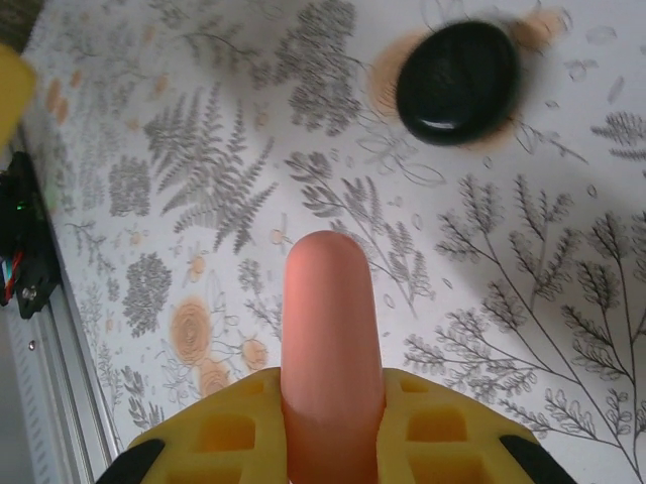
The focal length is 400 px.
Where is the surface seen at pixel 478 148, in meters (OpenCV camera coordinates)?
(0.062, -0.038, 0.160)

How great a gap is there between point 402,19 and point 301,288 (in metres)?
0.161

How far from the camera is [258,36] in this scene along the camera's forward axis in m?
0.246

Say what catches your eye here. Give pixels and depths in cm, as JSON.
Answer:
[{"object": "salmon-pink charging case", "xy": [328, 334], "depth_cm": 8.0}, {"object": "disc", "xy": [456, 82], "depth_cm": 14.8}]

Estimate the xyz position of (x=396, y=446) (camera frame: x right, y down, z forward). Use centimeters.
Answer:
(1.1, 3.3, 6.2)

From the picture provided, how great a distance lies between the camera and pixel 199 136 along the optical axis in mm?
269

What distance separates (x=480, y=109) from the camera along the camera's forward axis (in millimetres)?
143

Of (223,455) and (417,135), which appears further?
(417,135)

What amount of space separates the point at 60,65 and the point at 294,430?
1.696ft

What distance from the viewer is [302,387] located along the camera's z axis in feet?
0.253

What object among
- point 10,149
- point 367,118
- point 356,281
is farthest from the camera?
point 10,149

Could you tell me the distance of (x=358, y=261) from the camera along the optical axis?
9.0cm

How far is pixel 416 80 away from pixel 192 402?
21.9 cm

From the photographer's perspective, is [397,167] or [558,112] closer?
[558,112]

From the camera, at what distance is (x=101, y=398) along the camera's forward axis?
303 mm

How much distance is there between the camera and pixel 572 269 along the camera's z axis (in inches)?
5.36

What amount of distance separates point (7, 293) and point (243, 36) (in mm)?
367

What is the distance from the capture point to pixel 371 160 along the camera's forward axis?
188 mm
